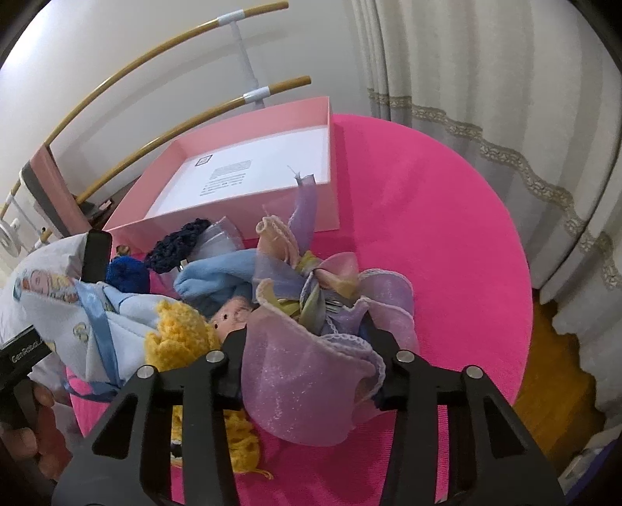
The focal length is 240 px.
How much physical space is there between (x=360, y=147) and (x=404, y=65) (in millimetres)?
1161

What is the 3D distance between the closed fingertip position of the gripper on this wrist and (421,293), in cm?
7.8

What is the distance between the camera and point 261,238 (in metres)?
0.125

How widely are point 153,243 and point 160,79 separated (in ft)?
4.819

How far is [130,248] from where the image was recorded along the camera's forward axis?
0.237 metres

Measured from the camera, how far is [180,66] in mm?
968

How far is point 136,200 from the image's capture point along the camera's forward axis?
0.935ft

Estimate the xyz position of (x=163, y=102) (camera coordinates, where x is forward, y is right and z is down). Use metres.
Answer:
(1.090, -0.901, -0.933)

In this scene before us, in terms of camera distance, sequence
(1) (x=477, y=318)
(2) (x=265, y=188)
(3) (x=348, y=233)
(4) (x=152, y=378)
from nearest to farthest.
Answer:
1. (4) (x=152, y=378)
2. (1) (x=477, y=318)
3. (3) (x=348, y=233)
4. (2) (x=265, y=188)

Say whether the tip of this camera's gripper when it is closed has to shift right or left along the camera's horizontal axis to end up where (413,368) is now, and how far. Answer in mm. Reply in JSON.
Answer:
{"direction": "right", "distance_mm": 35}

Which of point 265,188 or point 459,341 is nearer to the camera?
point 459,341

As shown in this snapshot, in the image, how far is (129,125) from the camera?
3.563 feet

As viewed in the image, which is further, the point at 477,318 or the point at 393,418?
the point at 477,318

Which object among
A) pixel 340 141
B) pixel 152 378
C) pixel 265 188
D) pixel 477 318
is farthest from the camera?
pixel 340 141

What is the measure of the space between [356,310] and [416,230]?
0.109m

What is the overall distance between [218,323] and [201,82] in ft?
5.147

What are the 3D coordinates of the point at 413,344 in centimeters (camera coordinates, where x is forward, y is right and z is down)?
(10.5, 5.3, 4.6)

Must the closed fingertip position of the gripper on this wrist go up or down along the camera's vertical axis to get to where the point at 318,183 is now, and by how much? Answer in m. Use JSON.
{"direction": "up", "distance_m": 0.083}

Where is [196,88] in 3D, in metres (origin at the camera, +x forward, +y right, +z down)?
(1.117, -0.688, -1.007)

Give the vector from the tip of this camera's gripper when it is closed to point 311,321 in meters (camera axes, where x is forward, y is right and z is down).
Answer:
(-0.022, 0.001, -0.004)

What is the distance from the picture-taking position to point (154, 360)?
89 millimetres

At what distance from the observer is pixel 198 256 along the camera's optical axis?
167 millimetres

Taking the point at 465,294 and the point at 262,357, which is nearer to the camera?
the point at 262,357

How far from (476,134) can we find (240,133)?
100.0 cm

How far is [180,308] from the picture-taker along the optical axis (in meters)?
0.117

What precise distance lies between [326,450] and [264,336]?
86mm

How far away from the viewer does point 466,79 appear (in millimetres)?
622
